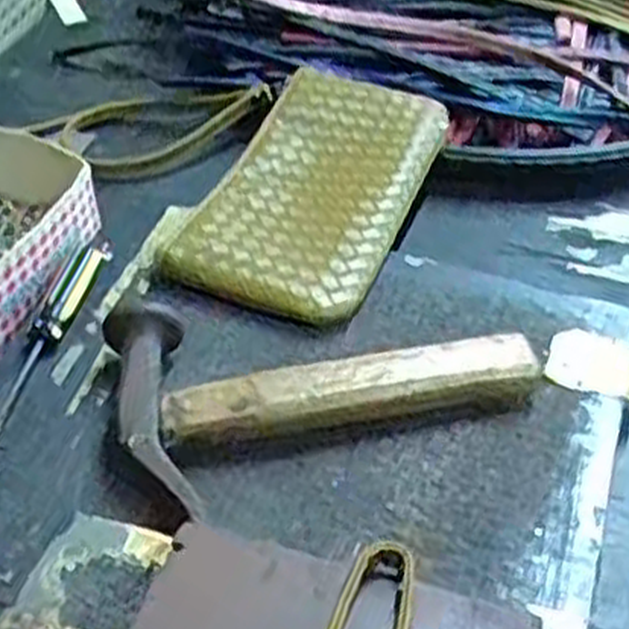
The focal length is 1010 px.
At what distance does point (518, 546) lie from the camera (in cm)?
43.4

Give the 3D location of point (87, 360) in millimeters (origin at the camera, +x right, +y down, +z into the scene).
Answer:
(-112, 23, 507)

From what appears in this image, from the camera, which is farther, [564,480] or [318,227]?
[318,227]

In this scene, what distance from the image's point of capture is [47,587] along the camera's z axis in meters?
0.38

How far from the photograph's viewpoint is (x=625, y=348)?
513 mm

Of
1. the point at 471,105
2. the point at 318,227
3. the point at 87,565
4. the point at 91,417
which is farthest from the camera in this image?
the point at 471,105

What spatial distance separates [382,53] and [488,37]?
0.08 meters

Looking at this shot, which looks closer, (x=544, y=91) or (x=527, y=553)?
(x=527, y=553)

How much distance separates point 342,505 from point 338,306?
4.50 inches

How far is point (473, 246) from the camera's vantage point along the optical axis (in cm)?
60.6

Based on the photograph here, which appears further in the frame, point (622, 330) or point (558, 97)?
point (558, 97)

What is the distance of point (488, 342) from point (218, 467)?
142mm

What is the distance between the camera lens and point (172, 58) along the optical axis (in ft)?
2.38

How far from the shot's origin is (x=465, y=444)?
47.4 centimetres

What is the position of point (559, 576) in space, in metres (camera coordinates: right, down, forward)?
(0.104, 0.111, 0.422)

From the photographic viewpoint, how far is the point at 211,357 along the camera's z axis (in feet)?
1.68

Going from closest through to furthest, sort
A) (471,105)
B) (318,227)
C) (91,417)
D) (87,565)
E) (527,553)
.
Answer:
(87,565)
(527,553)
(91,417)
(318,227)
(471,105)

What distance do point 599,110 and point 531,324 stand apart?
0.20 m

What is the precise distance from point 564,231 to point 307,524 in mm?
283

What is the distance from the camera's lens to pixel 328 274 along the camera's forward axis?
533mm

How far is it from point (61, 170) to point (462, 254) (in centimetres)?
23.4

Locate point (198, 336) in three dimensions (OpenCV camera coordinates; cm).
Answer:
(-5.9, 1.1, 52.1)

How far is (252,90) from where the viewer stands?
669 mm
